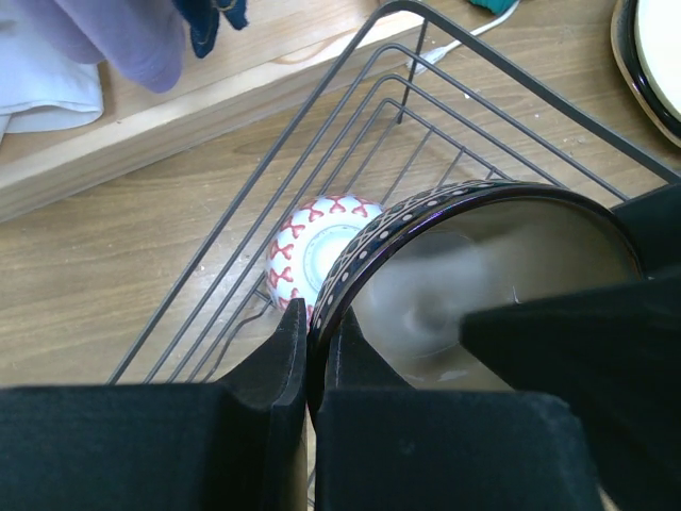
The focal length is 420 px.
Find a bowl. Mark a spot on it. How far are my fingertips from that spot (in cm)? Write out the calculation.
Where the fingertips would meet: at (325, 313), depth: about 14.9 cm
Bowl: at (315, 233), depth: about 28.2 cm
Ahead = object depth - fingertip depth = 28.2 - 14.9 = 13.3 cm
Right of the fingertips: about -1.2 cm
Down from the fingertips: about -3.7 cm
Distance = sqrt(ahead^2 + right^2 + down^2) = sqrt(13.3^2 + (-1.2)^2 + (-3.7)^2) = 13.9 cm
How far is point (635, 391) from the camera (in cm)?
8.8
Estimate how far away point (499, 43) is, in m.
0.374
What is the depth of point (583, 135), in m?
0.368
